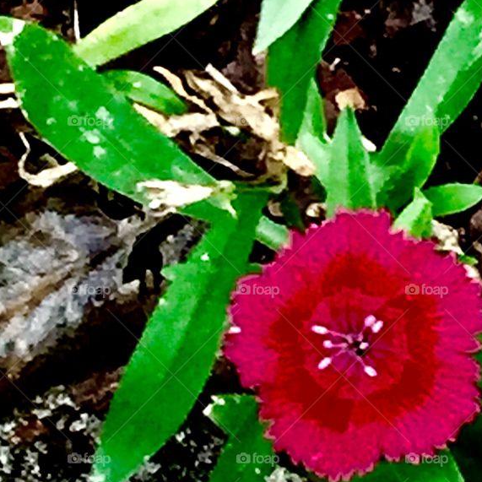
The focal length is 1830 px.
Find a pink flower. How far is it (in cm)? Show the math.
Position in the image: (360, 344)
Edge pixels: (316, 225), (400, 457)
Apparent span = sqrt((400 - 316)^2 + (457 - 225)^2) = 247 px
Actual span: about 3.4 cm
Distance = focal length * actual span / apparent span = 1830 * 3.4 / 247 = 25.2 cm
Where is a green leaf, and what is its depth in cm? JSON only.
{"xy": [175, 349], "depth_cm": 28.0}
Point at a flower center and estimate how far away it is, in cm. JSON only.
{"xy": [349, 344], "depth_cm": 25.4}
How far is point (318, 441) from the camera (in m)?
0.254
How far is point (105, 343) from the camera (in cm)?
30.5
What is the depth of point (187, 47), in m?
0.310
